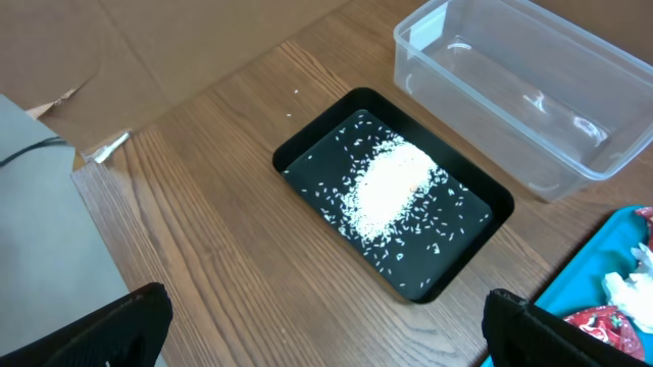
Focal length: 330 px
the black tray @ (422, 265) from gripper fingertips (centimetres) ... 34
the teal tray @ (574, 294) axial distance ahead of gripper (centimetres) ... 21
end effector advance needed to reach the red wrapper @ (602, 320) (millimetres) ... 180
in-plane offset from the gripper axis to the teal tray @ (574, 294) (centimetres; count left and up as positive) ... (-29, -21)
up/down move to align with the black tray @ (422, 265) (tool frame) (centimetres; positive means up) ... -20
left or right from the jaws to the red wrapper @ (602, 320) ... right
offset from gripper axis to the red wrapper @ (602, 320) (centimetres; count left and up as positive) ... (-29, -21)
